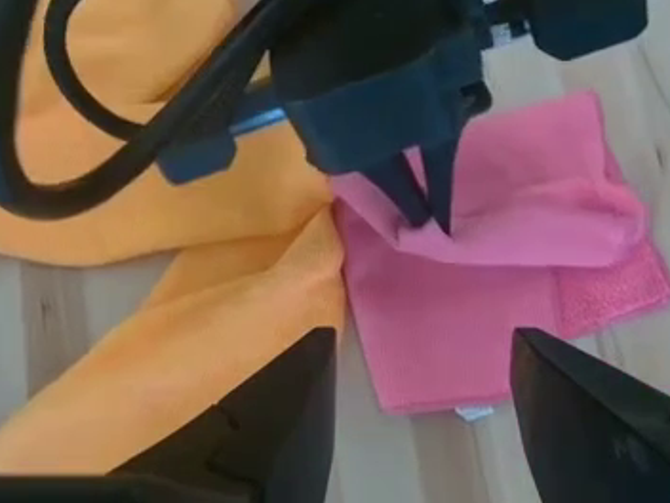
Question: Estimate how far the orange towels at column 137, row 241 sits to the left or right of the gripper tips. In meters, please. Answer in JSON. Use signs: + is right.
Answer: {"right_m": -0.147}

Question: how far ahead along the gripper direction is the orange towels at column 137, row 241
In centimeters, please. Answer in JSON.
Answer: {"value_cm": 25.0}

